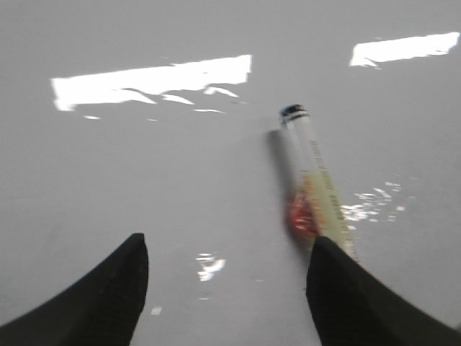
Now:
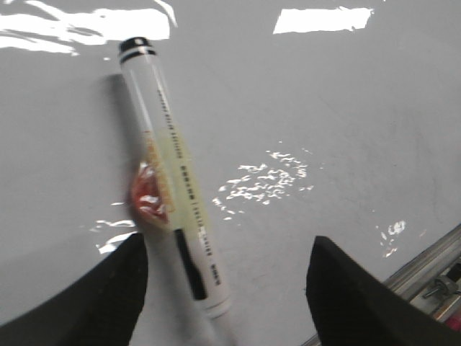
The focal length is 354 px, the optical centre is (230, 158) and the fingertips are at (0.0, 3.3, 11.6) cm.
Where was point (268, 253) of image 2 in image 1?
[392, 269]
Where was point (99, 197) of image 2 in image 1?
[266, 218]
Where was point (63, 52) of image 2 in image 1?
[238, 118]
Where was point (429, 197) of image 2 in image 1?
out of view
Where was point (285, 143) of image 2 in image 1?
[399, 175]
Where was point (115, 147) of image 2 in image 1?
[274, 182]
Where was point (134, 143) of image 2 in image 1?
[287, 180]
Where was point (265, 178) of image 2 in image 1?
[384, 204]
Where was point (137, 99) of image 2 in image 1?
[295, 148]
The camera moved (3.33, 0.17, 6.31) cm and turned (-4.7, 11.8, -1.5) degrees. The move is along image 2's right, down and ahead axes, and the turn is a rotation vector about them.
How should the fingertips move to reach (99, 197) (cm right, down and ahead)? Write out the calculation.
Match in image 1: (266, 218)
Lens distortion: small
Without the rotation = (266, 218) rotated by (4.7, -11.8, 1.5) degrees = (192, 188)
Shift in x = 192 - 99 = 93 px
Pixels from centre = 192 - 230 = -38 px
Depth = (focal length * move right - pixels from centre * move ahead) / shift = (354 * 3.33 - (-38) * 6.31) / 93 = (1178.82 - (-239.78)) / 93 = 1418.6 / 93 = 15.3 cm
Right of the camera = (x - centre x) * depth / focal length = (99 - 230) * 15.3 / 354 = -5.7 cm
Down from the camera = (y - centre y) * depth / focal length = (197 - 158) * 15.3 / 354 = 1.7 cm
Offset = (right, down, depth) - fingertips = (-5.7, 1.7, 15.3) - (0.0, 3.3, 11.6) = (-5.7, -1.6, 3.7) cm
Between the fingers? no
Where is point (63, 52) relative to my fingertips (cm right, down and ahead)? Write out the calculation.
Match in image 1: (238, 118)
Lens distortion: small
Without the rotation = (238, 118) rotated by (4.7, -11.8, 1.5) degrees = (165, 86)
Shift in x = 165 - 63 = 102 px
Pixels from centre = 165 - 230 = -65 px
Depth = (focal length * move right - pixels from centre * move ahead) / shift = (354 * 3.33 - (-65) * 6.31) / 102 = (1178.82 - (-410.15)) / 102 = 1588.97 / 102 = 15.6 cm
Right of the camera = (x - centre x) * depth / focal length = (63 - 230) * 15.6 / 354 = -7.4 cm
Down from the camera = (y - centre y) * depth / focal length = (52 - 158) * 15.6 / 354 = -4.7 cm
Offset = (right, down, depth) - fingertips = (-7.4, -4.7, 15.6) - (0.0, 3.3, 11.6) = (-7.4, -8.0, 4.0) cm
Between the fingers? no
